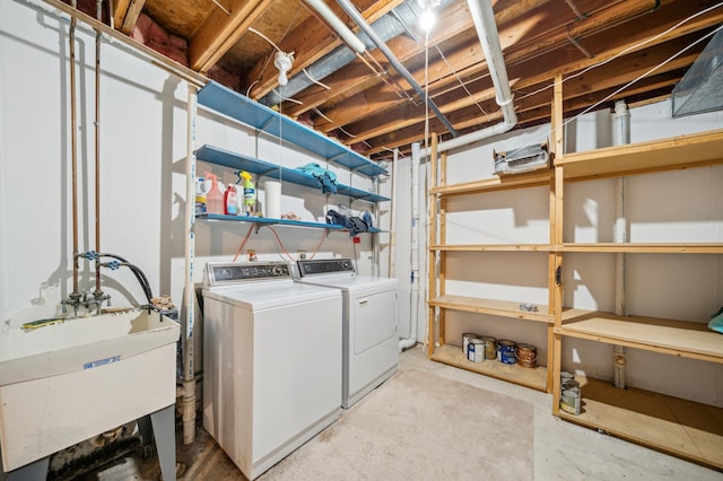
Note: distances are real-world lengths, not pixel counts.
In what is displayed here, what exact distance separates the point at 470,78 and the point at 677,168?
5.58 ft

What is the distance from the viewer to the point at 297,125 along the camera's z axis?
6.76 feet

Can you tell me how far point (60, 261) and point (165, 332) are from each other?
817 mm

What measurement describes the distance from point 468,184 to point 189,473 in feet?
9.60

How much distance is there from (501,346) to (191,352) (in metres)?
2.73

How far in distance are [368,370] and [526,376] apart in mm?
1483

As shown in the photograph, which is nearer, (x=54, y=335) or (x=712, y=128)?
(x=54, y=335)

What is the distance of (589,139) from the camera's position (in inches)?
89.1

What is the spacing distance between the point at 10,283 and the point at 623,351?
407 centimetres

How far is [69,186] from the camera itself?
134 cm

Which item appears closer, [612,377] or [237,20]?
[237,20]

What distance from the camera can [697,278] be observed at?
1884mm

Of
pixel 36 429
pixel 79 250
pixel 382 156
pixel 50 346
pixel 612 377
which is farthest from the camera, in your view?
pixel 382 156

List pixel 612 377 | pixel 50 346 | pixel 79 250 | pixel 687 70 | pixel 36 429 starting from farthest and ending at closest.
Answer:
pixel 612 377 > pixel 687 70 > pixel 79 250 > pixel 50 346 > pixel 36 429

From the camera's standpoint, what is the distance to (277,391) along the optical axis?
1.34 m

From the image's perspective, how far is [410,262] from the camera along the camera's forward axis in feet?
10.4

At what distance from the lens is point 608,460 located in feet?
4.66

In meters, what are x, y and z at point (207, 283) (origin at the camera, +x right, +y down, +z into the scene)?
(-1.03, 0.29, 1.65)

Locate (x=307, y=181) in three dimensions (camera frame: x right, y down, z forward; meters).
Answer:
(-0.51, -0.57, 2.35)

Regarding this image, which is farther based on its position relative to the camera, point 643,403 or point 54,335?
point 643,403

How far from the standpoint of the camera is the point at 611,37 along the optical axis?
1.63 meters

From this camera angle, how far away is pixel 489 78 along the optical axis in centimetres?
212

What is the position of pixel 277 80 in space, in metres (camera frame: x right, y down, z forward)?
(-0.63, -1.19, 1.84)
